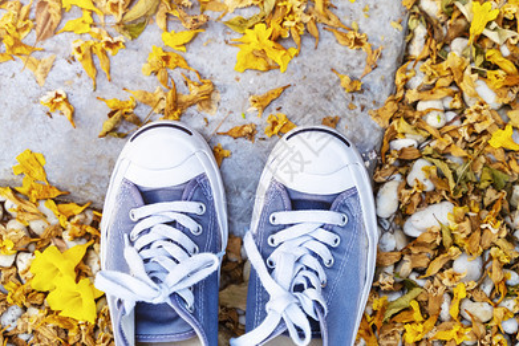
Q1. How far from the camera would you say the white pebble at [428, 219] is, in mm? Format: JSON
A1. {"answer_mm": 700}

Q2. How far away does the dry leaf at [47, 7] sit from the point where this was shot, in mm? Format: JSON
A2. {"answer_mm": 702}

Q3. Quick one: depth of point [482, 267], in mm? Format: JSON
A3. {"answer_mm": 703}

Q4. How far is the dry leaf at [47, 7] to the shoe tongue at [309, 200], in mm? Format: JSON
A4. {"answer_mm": 296}

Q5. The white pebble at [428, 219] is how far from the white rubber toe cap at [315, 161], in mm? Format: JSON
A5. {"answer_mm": 115}

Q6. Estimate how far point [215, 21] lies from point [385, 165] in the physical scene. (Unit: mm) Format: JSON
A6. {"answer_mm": 205}

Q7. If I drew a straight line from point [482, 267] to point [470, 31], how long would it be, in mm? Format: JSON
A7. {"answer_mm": 214}

